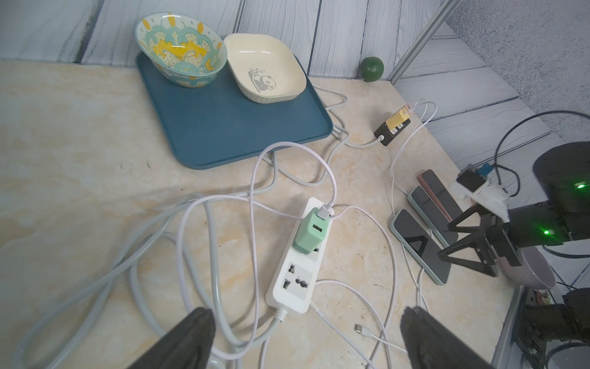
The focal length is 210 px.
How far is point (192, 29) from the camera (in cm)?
33.2
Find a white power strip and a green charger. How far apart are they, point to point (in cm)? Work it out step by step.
White power strip: pixel (289, 292), depth ≈ 24.1 cm
Green charger: pixel (310, 236), depth ≈ 23.7 cm
Difference across the image ≈ 6.6 cm
Depth difference = 24.1 - 23.7 = 0.4 cm
Straight-line distance = sqrt(difference across the image^2 + depth difference^2) = sqrt(6.6^2 + 0.4^2) = 6.6 cm
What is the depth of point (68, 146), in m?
0.243
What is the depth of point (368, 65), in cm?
62.5
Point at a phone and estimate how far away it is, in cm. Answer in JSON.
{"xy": [410, 233], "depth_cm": 41.1}
